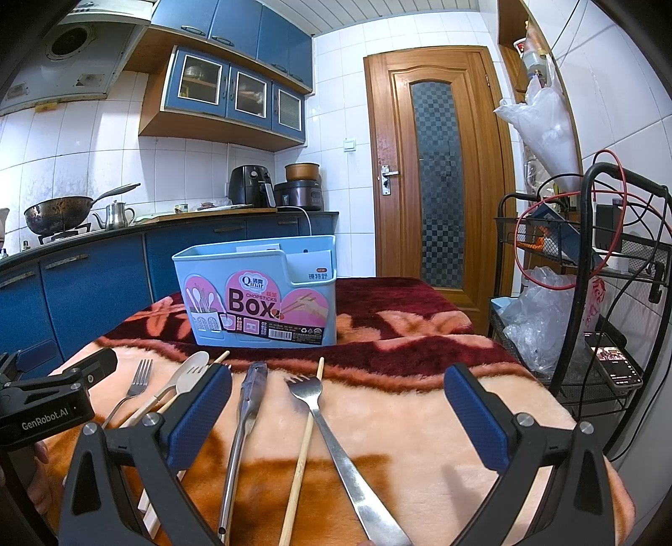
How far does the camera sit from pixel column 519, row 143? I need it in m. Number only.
0.99
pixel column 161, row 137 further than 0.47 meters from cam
yes
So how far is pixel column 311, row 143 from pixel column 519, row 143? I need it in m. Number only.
1.37
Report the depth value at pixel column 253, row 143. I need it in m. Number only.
1.45
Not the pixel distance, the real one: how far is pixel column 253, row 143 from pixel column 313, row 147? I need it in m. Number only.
0.43
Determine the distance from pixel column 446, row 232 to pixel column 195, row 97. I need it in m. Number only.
1.50
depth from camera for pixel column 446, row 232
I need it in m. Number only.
1.34
